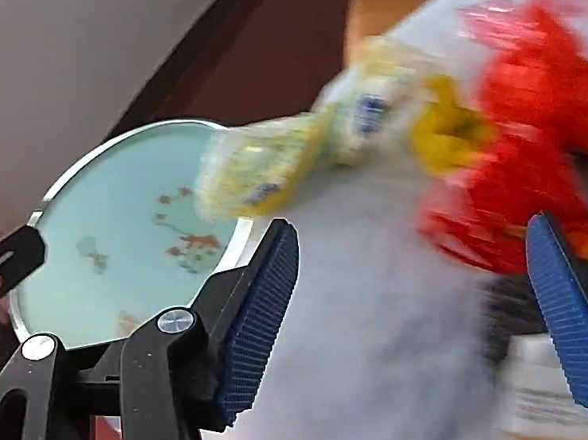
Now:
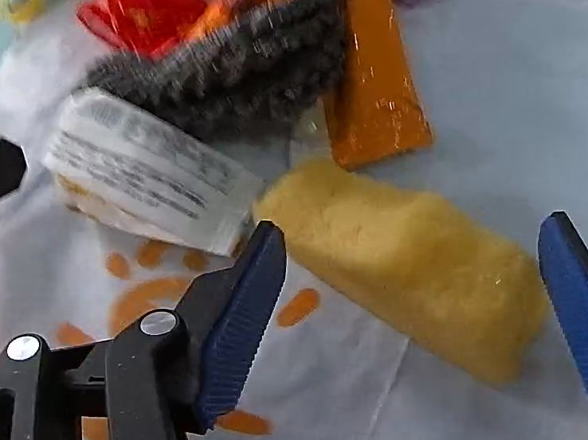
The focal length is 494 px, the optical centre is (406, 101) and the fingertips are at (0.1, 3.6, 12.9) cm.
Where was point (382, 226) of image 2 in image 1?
out of view
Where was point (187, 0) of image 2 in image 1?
[575, 209]
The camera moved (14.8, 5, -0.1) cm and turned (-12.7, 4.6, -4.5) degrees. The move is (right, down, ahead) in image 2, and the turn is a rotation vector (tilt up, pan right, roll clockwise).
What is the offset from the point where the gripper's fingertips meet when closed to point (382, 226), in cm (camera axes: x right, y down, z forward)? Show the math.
In image 1: out of view, so can't triangulate
Depth ≈ 11.9 cm
Right of the camera = (x − centre x) × depth / focal length = (382 − 406) × 11.9 / 494 = -0.6 cm
Down from the camera = (y − centre y) × depth / focal length = (226 − 101) × 11.9 / 494 = 3.0 cm
From the fingertips = (right, down, depth) − fingertips = (-0.6, 3.0, 11.9) − (0.1, 3.6, 12.9) = (-0.7, -0.6, -1.0) cm
Between the fingers? yes
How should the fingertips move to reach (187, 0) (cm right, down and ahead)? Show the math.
In image 1: (575, 209)
Lens distortion: too large to triangulate
Depth ≈ 19.8 cm
Right of the camera ≈ -9.6 cm
Down from the camera ≈ -4.4 cm
From the fingertips = (right, down, depth) − fingertips = (-9.6, -4.4, 19.8) − (0.1, 3.6, 12.9) = (-9.7, -8.0, 6.9) cm
Between the fingers? no
